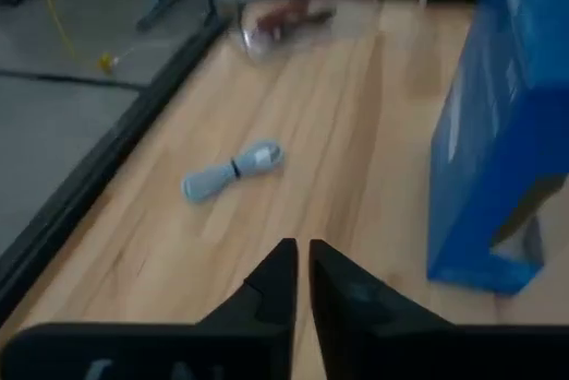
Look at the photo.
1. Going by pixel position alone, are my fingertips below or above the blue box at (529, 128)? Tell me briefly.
The fingertips appear below the blue box at (529, 128) in the photo.
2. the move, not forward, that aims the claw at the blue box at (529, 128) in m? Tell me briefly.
Roughly 0.105 metres right and 0.031 metres up.
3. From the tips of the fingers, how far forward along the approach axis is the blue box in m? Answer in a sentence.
It's 0.064 metres.
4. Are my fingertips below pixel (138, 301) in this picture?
No.
